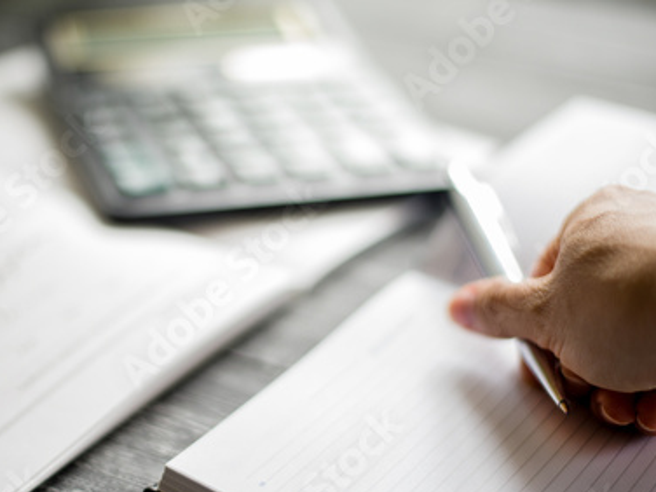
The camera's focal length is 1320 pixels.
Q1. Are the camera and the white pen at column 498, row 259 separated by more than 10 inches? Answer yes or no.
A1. Yes

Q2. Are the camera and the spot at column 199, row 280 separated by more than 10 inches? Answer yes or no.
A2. Yes

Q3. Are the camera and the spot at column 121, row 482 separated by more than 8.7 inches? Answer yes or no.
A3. Yes

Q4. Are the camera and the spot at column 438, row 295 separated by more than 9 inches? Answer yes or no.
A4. Yes

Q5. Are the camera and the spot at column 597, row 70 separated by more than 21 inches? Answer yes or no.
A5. Yes

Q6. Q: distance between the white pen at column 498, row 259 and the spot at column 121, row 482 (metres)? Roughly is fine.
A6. 0.16 metres

